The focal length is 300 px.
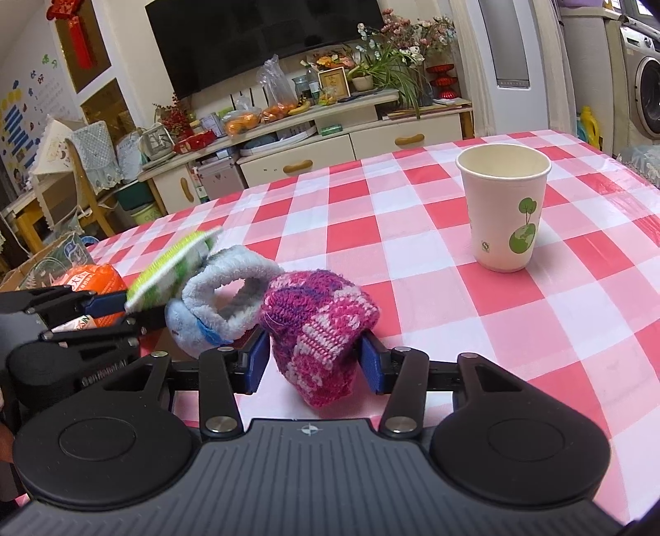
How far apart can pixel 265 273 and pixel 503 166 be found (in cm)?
19.2

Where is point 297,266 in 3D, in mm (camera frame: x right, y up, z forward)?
(-14, -6, 267)

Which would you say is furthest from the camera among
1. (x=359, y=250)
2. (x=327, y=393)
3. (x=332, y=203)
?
(x=332, y=203)

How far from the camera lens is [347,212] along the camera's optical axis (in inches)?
12.71

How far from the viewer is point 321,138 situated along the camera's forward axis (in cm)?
124.9

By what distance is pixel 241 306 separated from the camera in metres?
0.200

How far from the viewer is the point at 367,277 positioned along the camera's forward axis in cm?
22.9

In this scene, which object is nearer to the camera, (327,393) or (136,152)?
(327,393)

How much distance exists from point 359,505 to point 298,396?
0.130m

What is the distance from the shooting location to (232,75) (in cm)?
130.1

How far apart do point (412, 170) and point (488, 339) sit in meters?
0.273

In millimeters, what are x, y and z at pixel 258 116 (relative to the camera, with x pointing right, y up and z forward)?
(-245, 636, 1243)

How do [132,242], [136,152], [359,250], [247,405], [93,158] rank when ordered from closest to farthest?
[247,405], [359,250], [132,242], [93,158], [136,152]

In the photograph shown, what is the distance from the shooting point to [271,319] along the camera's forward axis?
11.4 cm

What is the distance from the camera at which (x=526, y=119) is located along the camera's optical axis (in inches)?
37.58

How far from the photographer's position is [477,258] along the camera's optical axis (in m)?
0.201

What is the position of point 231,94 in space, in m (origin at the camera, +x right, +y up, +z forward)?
(-0.430, 0.867, 1.395)

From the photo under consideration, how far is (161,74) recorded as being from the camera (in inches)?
52.17

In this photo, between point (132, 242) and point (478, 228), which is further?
point (132, 242)

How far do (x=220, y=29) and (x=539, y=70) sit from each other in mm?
1465

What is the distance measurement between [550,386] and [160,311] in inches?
9.52

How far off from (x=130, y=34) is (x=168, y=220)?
1605mm

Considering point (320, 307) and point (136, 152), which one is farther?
point (136, 152)
